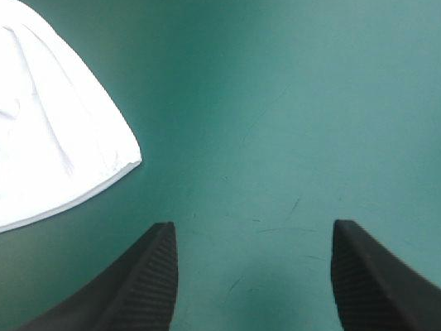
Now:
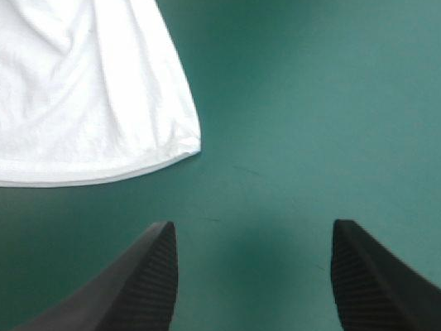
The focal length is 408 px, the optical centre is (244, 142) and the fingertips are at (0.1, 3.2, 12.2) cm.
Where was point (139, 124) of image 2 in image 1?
[87, 154]
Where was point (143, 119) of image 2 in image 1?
[90, 149]
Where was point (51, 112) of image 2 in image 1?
[13, 165]
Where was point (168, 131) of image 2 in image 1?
[113, 153]
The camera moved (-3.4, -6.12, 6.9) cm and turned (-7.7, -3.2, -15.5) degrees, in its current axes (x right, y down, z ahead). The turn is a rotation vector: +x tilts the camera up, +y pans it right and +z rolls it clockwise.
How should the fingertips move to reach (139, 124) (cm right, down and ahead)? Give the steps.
Same point in image 1: (87, 154)
Lens distortion: small
With the camera's turn undone = (87, 154) rotated by (7.7, 3.2, 15.5) degrees = (121, 61)
Shift in y = 61 - 124 = -63 px
Pixels from centre = 61 - 142 = -81 px
Depth = (focal length * move down - pixels from centre * move ahead) / shift = (408 * (-6.12) - (-81) * 6.9) / (-63) = (-2496.96 - (-558.9)) / (-63) = -1938.06 / (-63) = 30.8 cm
Right of the camera = (x - centre x) * depth / focal length = (139 - 244) * 30.8 / 408 = -7.9 cm
Down from the camera = (y - centre y) * depth / focal length = (124 - 142) * 30.8 / 408 = -1.4 cm
Offset = (right, down, depth) - fingertips = (-7.9, -1.4, 30.8) - (0.1, 3.2, 12.2) = (-8.0, -4.6, 18.6) cm
If I closed now, would that point be between the fingertips? no
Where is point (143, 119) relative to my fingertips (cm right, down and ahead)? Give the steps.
Same point in image 1: (90, 149)
Lens distortion: small
With the camera's turn undone = (90, 149) rotated by (7.7, 3.2, 15.5) degrees = (124, 57)
Shift in y = 57 - 119 = -62 px
Pixels from centre = 57 - 142 = -85 px
Depth = (focal length * move down - pixels from centre * move ahead) / shift = (408 * (-6.12) - (-85) * 6.9) / (-62) = (-2496.96 - (-586.5)) / (-62) = -1910.46 / (-62) = 30.8 cm
Right of the camera = (x - centre x) * depth / focal length = (143 - 244) * 30.8 / 408 = -7.6 cm
Down from the camera = (y - centre y) * depth / focal length = (119 - 142) * 30.8 / 408 = -1.7 cm
Offset = (right, down, depth) - fingertips = (-7.6, -1.7, 30.8) - (0.1, 3.2, 12.2) = (-7.7, -4.9, 18.6) cm
If I closed now, would that point be between the fingertips? no
